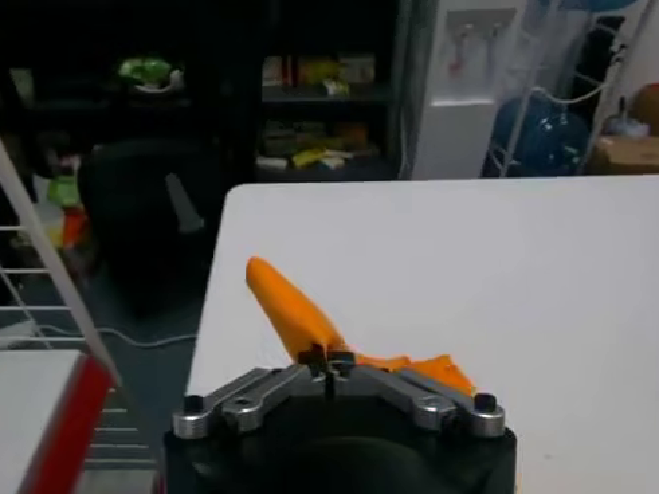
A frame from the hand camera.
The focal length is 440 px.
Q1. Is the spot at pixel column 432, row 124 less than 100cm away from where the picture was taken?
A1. no

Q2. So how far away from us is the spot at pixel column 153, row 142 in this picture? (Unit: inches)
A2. 39.9in

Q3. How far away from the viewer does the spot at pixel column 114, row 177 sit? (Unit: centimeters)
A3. 103.0cm

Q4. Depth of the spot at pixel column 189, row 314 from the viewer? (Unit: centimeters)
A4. 140.9cm

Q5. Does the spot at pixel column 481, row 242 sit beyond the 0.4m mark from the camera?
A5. yes

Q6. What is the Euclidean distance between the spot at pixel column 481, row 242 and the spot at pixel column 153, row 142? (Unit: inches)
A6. 31.0in

